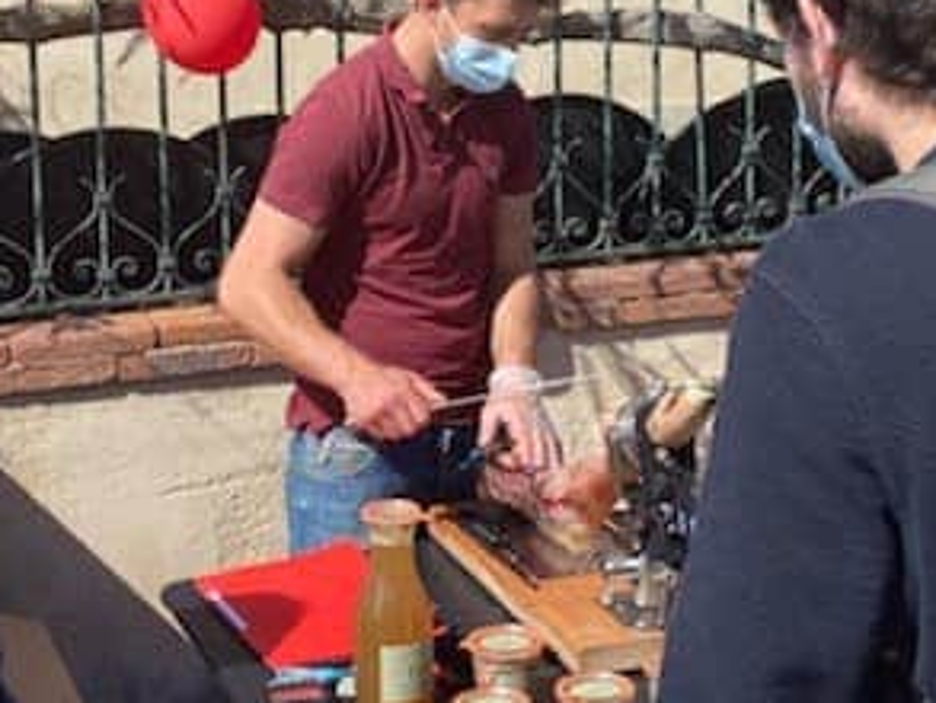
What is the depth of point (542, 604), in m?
3.021
